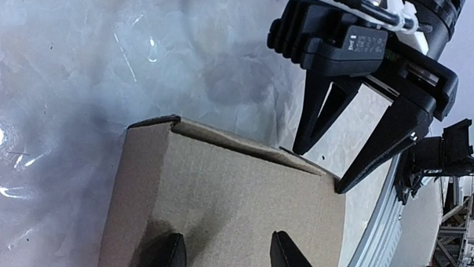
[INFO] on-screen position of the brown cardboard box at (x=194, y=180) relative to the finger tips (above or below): above
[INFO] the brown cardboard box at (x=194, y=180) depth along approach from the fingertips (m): 0.017
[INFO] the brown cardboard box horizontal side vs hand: left
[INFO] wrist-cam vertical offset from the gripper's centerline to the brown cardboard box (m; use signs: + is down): -0.017
